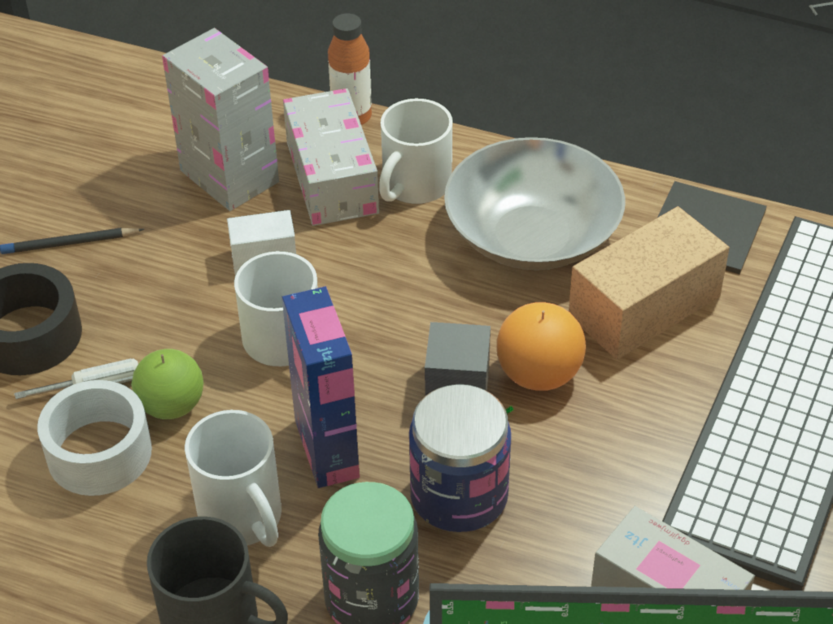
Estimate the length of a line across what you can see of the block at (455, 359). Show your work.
True span ≈ 5.8 cm
Edges: (426, 359), (489, 361)
Span in the image = sqrt((489 - 426)^2 + (361 - 359)^2) = 63 px
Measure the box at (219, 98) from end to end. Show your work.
True span ≈ 18.3 cm
Edges: (209, 31), (237, 206)
Span in the image = sqrt((237 - 209)^2 + (206 - 31)^2) = 177 px
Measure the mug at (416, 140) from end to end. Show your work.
True span ≈ 10.9 cm
Edges: (415, 203), (417, 99)
Span in the image = sqrt((417 - 415)^2 + (203 - 99)^2) = 104 px
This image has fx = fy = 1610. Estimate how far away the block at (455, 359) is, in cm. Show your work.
Depth = focal length * true span / span in the image = 1610 * 5.8 / 63 = 148.2 cm
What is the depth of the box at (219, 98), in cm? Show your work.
Depth = focal length * true span / span in the image = 1610 * 18.3 / 177 = 166.5 cm
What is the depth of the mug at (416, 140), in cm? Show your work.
Depth = focal length * true span / span in the image = 1610 * 10.9 / 104 = 168.7 cm
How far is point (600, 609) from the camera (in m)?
1.133
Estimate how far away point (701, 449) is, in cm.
145.2
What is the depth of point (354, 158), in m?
1.653
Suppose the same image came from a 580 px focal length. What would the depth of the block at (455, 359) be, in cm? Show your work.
Depth = focal length * true span / span in the image = 580 * 5.8 / 63 = 53.4 cm
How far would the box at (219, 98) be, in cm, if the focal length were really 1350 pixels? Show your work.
Depth = focal length * true span / span in the image = 1350 * 18.3 / 177 = 139.6 cm
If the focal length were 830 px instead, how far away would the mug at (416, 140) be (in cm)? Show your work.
Depth = focal length * true span / span in the image = 830 * 10.9 / 104 = 87.0 cm
